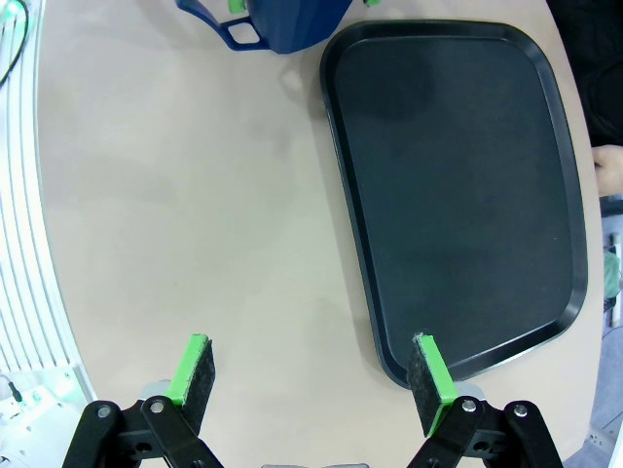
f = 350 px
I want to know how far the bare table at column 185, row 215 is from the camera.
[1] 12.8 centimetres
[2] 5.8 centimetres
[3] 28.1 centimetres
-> [3]
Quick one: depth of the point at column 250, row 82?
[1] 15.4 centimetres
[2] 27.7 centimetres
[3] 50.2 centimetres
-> [2]
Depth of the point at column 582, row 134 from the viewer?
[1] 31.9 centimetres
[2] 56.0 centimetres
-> [1]
